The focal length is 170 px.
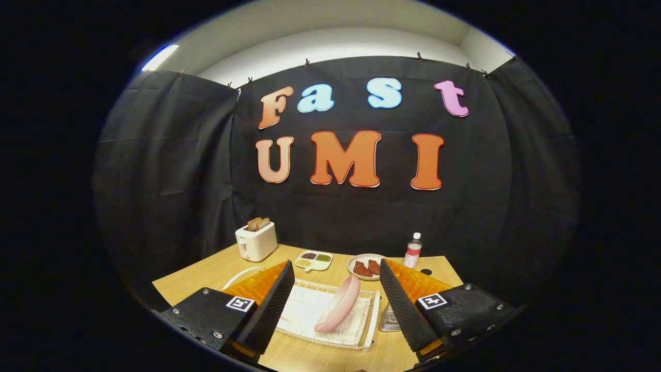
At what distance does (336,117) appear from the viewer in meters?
0.76

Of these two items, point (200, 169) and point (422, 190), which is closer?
point (422, 190)

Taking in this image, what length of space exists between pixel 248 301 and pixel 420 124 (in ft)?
2.82

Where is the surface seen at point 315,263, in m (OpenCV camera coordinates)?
(-0.084, 0.337, 0.641)

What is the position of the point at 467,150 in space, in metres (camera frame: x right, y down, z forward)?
(0.629, -0.232, 0.604)

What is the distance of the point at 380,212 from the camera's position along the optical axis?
761 millimetres

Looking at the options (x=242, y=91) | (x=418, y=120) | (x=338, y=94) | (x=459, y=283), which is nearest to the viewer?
(x=459, y=283)

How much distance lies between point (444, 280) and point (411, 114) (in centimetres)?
82.8

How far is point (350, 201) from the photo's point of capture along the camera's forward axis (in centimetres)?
79.6

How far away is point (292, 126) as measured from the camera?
32.94 inches

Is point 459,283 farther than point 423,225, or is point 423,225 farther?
point 423,225

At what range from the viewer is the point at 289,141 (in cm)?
84.5

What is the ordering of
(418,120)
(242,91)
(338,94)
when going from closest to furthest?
(418,120)
(338,94)
(242,91)

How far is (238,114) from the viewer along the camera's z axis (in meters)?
0.94

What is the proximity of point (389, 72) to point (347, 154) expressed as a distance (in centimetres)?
60.3

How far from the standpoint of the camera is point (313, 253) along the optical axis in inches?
28.71

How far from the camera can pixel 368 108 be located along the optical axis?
715mm

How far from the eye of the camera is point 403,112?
0.67 m

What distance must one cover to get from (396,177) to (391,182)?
3.2 cm

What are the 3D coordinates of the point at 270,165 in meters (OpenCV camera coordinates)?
(-0.369, -0.180, 0.897)

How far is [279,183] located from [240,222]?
0.47m

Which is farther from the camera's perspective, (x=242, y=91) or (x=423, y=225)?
(x=242, y=91)

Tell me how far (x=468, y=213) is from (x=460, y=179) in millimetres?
198
